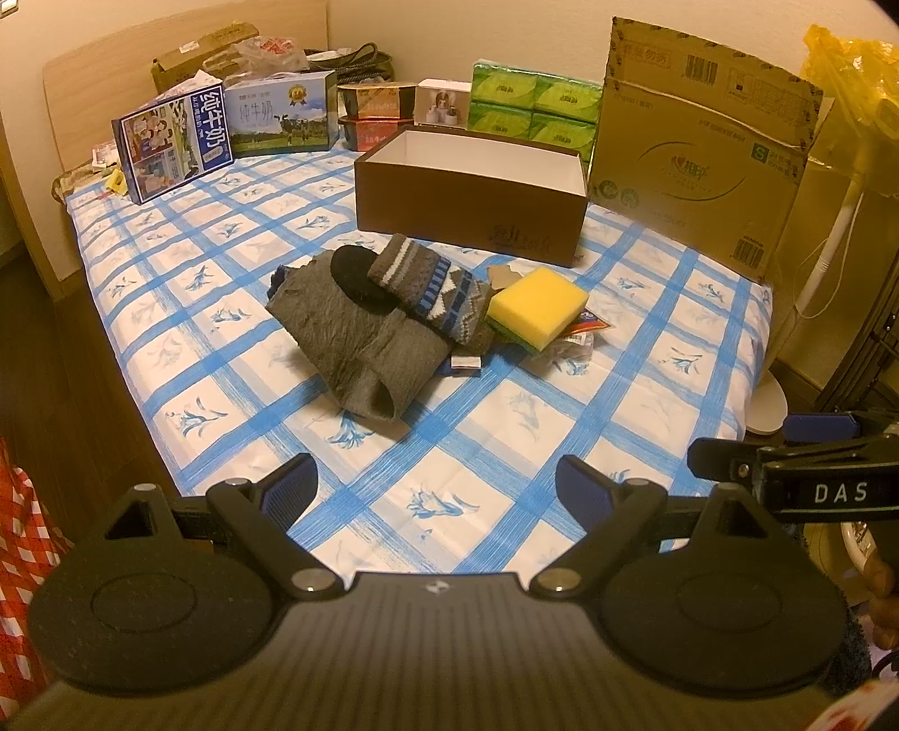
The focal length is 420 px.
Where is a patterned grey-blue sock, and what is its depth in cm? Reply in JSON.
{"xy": [439, 293], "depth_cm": 42.2}
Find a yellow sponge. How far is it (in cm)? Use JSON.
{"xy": [537, 304], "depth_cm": 42.4}
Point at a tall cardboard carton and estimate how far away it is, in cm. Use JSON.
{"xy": [703, 169], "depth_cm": 57.9}
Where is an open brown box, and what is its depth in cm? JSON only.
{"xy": [472, 208], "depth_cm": 57.1}
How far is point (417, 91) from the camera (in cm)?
79.5
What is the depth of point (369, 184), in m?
0.582
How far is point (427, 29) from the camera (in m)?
1.279
